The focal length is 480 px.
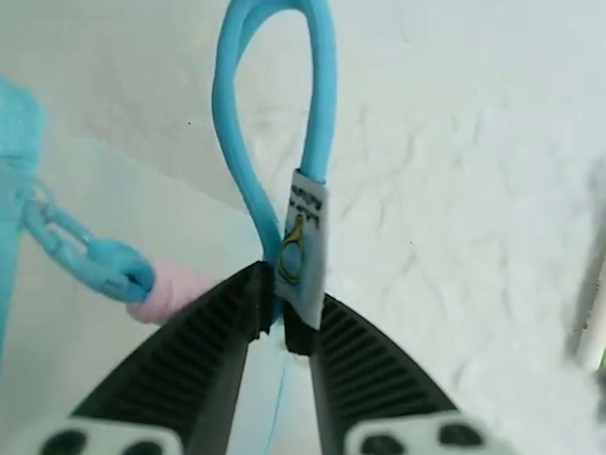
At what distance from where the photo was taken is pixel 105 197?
0.942 ft

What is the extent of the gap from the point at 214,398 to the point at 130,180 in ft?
0.72

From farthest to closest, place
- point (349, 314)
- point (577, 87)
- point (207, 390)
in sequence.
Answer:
point (577, 87) > point (349, 314) > point (207, 390)

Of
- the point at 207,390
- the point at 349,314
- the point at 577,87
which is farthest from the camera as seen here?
the point at 577,87

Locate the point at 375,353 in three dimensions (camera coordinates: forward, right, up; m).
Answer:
(0.102, 0.015, -0.027)

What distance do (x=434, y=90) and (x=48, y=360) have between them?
11.01 inches

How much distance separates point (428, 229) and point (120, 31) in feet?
0.70

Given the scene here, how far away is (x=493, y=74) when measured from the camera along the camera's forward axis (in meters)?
0.25

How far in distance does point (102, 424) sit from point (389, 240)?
205mm

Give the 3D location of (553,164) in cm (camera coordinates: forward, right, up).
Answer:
(25.0, 13.1, 3.3)

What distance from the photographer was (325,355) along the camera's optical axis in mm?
104

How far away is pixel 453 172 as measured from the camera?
257mm

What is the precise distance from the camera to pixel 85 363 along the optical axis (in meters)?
0.29

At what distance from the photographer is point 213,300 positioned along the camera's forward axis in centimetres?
11.8

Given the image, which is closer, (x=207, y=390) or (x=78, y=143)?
(x=207, y=390)

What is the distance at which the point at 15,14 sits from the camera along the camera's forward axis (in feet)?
0.96

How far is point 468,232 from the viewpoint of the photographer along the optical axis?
0.843 feet

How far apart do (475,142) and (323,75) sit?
0.17m

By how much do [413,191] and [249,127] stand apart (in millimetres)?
100

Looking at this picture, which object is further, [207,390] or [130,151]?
[130,151]

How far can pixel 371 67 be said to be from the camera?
0.861ft

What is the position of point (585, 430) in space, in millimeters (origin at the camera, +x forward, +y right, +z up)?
(252, 149, -106)

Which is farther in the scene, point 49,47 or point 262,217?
point 49,47
